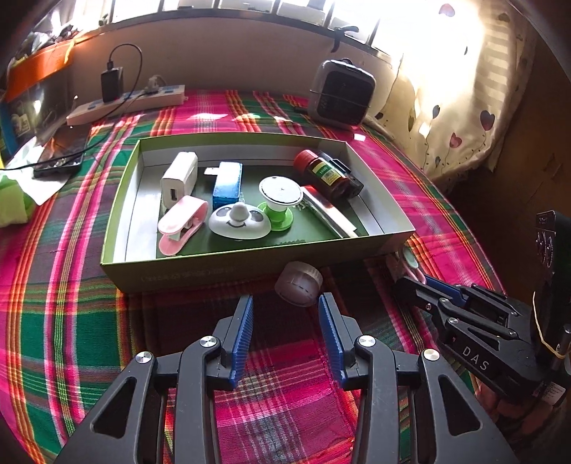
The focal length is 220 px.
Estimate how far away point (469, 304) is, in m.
0.13
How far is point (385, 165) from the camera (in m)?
0.34
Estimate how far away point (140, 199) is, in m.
0.17
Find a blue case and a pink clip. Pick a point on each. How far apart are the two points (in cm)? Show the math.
Blue case: at (227, 187), depth: about 17.6 cm
Pink clip: at (189, 213), depth: about 14.0 cm
Offset in the image plane: about 3.1 cm
Depth offset = 17.6 - 14.0 = 3.6 cm
Straight-line distance = sqrt(offset in the image plane^2 + depth offset^2) = sqrt(3.1^2 + 3.6^2) = 4.8 cm
